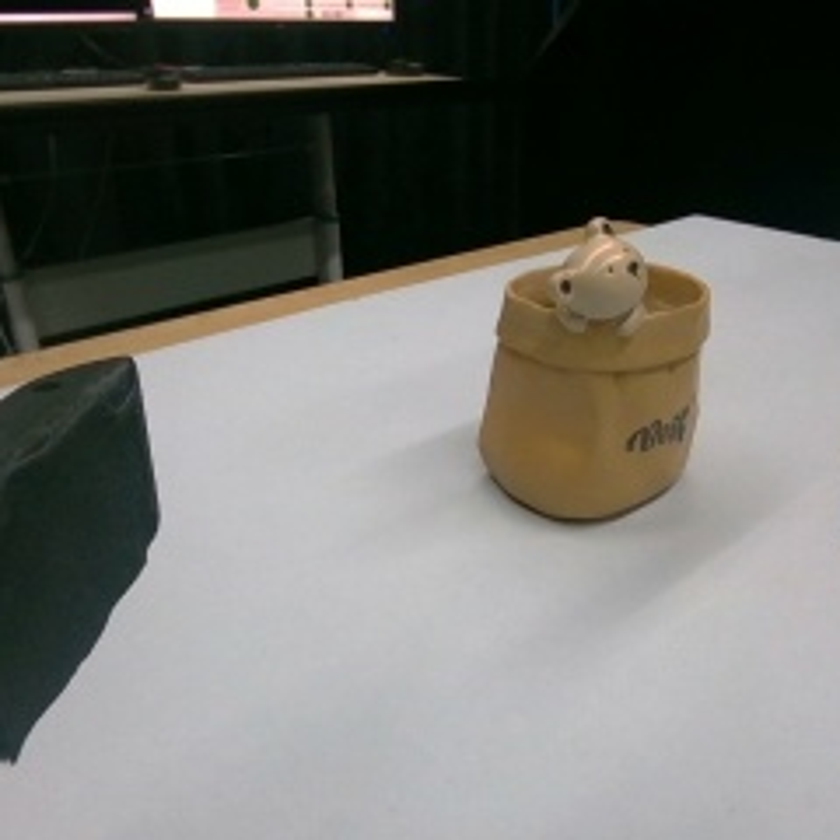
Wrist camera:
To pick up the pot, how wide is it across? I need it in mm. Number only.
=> 77
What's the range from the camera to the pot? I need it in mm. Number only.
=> 260
